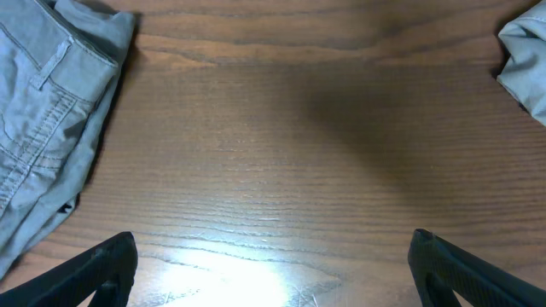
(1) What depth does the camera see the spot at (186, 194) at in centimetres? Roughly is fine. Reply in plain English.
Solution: Its depth is about 24 cm.
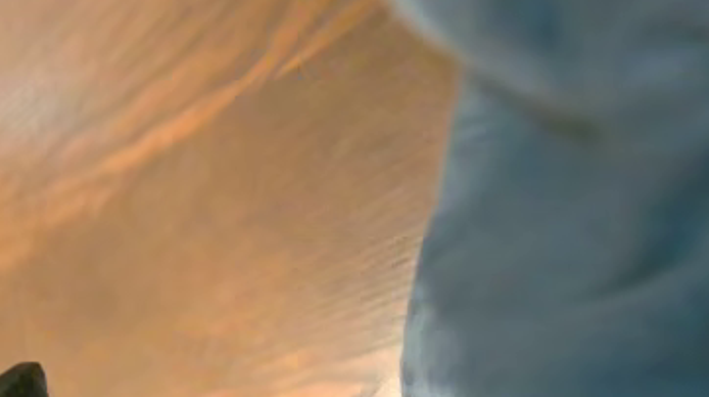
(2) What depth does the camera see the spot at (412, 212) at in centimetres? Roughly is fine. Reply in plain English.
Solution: Its depth is about 34 cm.
